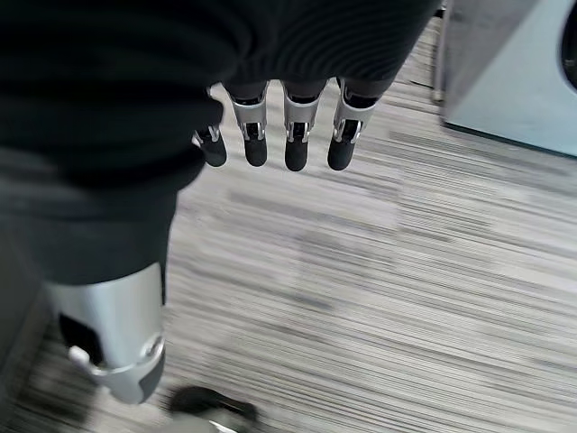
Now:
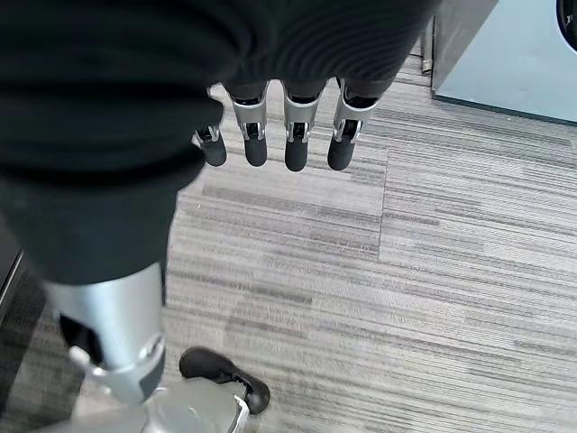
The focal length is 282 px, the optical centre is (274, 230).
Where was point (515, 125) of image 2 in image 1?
[519, 155]
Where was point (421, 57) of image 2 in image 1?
[431, 88]
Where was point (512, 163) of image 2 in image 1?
[517, 189]
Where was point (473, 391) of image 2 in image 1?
[488, 404]
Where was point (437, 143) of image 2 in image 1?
[447, 167]
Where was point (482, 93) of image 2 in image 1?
[489, 124]
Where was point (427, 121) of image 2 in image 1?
[438, 146]
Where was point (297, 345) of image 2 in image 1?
[314, 349]
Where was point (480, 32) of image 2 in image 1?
[489, 68]
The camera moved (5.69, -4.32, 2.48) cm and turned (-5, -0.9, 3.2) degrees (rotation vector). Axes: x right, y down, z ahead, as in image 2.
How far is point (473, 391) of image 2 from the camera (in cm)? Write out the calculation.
Same point in image 1: (488, 404)
Lens distortion: small
With the camera's turn undone = (488, 404) rotated by (5, 0.9, -3.2) degrees = (493, 362)
Parallax in y = 362 - 391 = -29 px
Pixels from centre = 362 - 230 = 132 px
Depth = (focal length × move down - pixels from centre × move ahead) / parallax = (282 × (-4.32) - 132 × 2.48) / (-29) = (-1218.24 - 327.36) / (-29) = -1545.6 / (-29) = 53.3 cm
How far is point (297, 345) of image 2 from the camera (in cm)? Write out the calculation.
Same point in image 1: (314, 349)
Lens distortion: small
With the camera's turn undone = (314, 349) rotated by (5, 0.9, -3.2) degrees = (323, 319)
Parallax in x = 323 - 297 = 26 px
Pixels from centre = 323 - 274 = 49 px
Depth = (focal length × move right - pixels from centre × move ahead) / parallax = (282 × 5.69 - 49 × 2.48) / 26 = (1604.58 - 121.52) / 26 = 1483.06 / 26 = 57.0 cm
